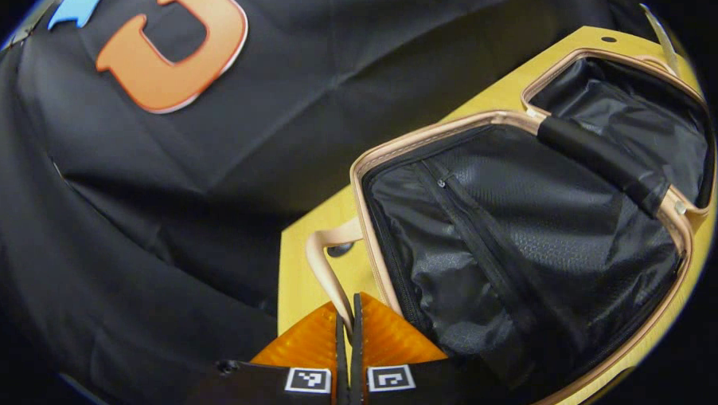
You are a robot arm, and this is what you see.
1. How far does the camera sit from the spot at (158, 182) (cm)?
35.5 cm
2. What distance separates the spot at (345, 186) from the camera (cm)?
47.4 cm
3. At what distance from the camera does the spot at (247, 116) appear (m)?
0.358 m
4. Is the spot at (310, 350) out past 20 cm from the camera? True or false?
False
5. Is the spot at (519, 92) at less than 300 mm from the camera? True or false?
False
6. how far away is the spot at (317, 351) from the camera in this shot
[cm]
8.6 cm
